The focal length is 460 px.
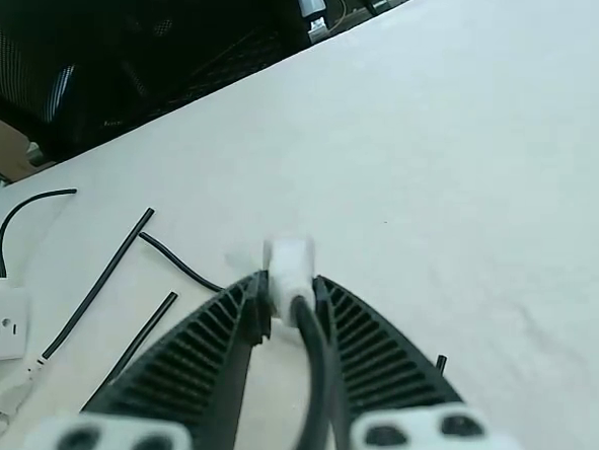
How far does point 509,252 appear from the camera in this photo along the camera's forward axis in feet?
0.809

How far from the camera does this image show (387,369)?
91mm

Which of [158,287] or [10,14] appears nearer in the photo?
[158,287]

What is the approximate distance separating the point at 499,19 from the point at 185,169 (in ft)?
0.914

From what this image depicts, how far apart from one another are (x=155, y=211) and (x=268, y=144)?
0.339 ft

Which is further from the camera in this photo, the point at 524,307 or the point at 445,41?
the point at 445,41

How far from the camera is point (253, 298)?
12.0 cm

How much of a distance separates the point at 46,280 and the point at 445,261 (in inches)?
11.70

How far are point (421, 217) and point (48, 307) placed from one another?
0.899ft

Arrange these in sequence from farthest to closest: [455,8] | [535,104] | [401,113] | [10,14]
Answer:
1. [10,14]
2. [455,8]
3. [401,113]
4. [535,104]

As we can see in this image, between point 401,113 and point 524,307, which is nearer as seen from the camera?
point 524,307

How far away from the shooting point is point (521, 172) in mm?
273

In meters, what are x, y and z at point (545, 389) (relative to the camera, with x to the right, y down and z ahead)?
(0.111, 0.074, 0.204)

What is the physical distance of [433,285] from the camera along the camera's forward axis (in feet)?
0.822

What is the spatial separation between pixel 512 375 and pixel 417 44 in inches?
10.78

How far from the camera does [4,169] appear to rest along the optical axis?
1.072 metres

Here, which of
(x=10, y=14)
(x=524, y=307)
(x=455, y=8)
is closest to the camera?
(x=524, y=307)

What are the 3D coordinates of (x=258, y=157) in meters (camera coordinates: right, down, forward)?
(-0.032, -0.053, 0.359)

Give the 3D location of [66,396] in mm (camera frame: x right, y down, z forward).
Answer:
(-145, 107, 289)

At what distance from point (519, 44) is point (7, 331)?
417 mm

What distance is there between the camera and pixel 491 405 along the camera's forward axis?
208mm

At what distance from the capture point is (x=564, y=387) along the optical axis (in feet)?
0.663

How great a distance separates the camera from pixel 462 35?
362 mm
